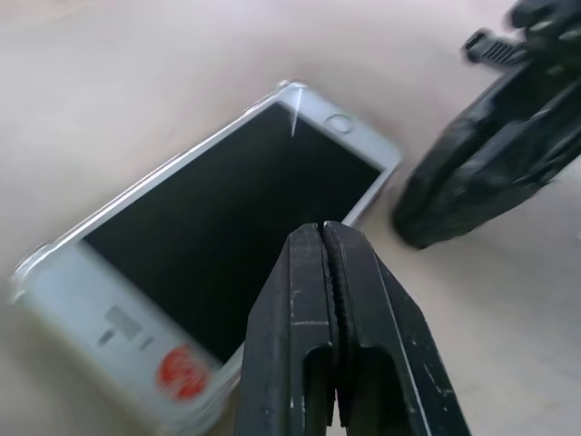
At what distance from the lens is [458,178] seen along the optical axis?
0.357 ft

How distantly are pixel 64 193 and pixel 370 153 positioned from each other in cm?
10.9

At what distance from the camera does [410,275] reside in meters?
0.123

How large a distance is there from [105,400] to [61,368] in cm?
1.4

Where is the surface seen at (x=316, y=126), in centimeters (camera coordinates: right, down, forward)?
(1.0, -3.8, 14.6)

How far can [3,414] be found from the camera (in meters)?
0.076

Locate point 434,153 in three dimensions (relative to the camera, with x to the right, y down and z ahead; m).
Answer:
(0.048, -0.022, 0.118)

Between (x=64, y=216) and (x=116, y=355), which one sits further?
(x=64, y=216)

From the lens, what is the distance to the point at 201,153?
0.125 metres

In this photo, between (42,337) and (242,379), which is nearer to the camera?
(242,379)

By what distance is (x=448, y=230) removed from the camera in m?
0.122

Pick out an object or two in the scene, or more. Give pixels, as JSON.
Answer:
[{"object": "clear plastic phone case", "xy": [32, 264]}, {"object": "white smartphone", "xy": [218, 218]}]

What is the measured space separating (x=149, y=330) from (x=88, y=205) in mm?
46

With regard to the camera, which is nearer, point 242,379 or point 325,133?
point 242,379

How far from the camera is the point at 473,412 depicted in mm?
99

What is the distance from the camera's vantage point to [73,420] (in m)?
0.078

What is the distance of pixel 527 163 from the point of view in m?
0.104
